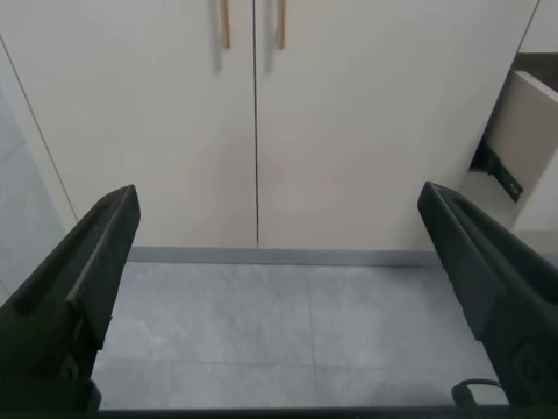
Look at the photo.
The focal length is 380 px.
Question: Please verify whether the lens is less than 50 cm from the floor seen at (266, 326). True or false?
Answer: false

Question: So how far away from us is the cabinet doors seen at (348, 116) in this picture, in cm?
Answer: about 68.4 cm

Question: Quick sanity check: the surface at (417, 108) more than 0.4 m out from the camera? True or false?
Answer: true

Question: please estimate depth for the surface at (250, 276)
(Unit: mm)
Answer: about 984 mm

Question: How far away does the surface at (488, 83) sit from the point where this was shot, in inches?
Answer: about 25.5 in

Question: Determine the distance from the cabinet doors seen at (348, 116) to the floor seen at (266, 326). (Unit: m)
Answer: about 0.499 m

